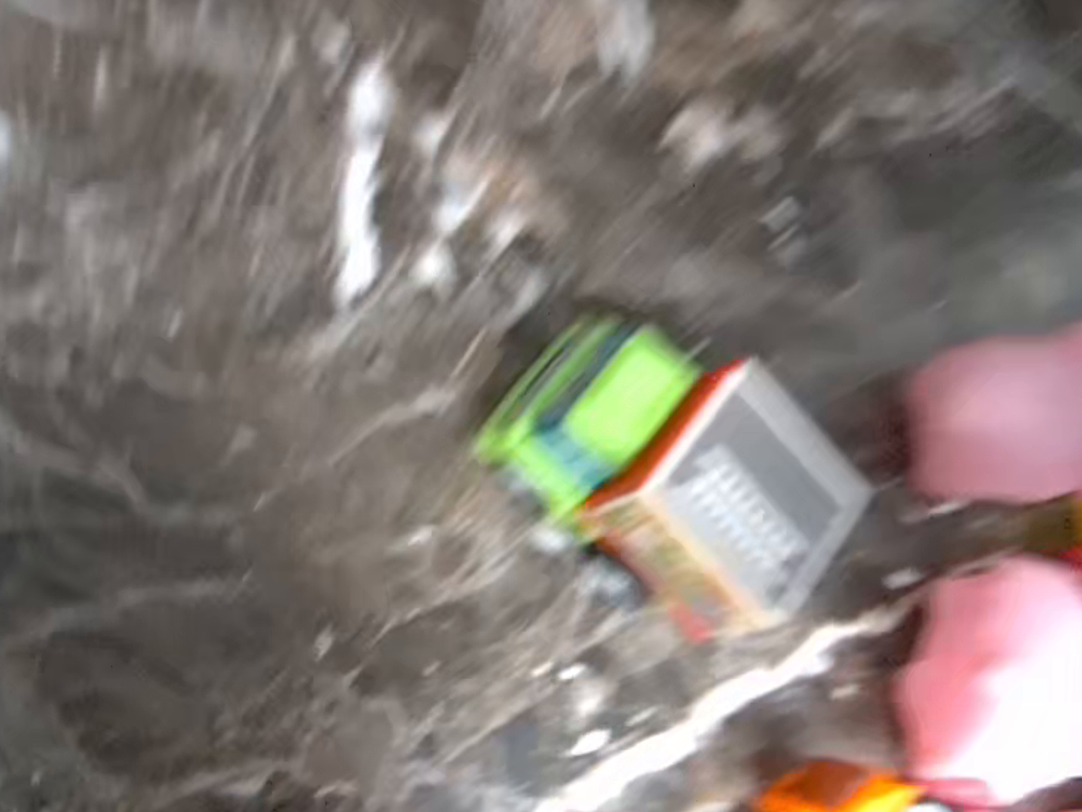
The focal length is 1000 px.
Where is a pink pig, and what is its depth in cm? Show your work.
Position in the image: (1022, 411)
Edge pixels: (1004, 336), (1030, 501)
Size in the image = sqrt((1030 - 1004)^2 + (501 - 336)^2) = 167 px
True size ≈ 3.1 cm
Distance = focal length * true size / size in the image = 1000 * 3.1 / 167 = 18.6 cm
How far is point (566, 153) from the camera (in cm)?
18.7
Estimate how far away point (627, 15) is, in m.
0.197
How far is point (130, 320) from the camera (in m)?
0.153
